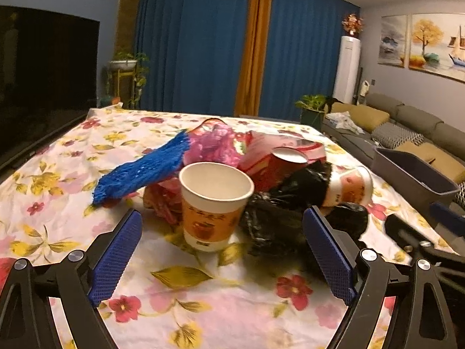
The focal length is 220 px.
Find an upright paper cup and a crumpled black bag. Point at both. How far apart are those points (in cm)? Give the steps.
Upright paper cup: pixel (216, 204), depth ≈ 18.5 cm
Crumpled black bag: pixel (283, 211), depth ≈ 21.0 cm
Offset in the image plane ≈ 6.7 cm
Depth offset = 21.0 - 18.5 = 2.5 cm
Distance = √(offset in the image plane² + depth offset²) = √(6.7² + 2.5²) = 7.2 cm
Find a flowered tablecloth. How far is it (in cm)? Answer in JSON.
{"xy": [189, 327], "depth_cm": 13.6}
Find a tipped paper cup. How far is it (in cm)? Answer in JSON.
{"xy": [348, 189], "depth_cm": 28.9}
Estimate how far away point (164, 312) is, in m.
0.15
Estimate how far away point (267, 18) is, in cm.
285.4
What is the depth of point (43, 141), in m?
1.07
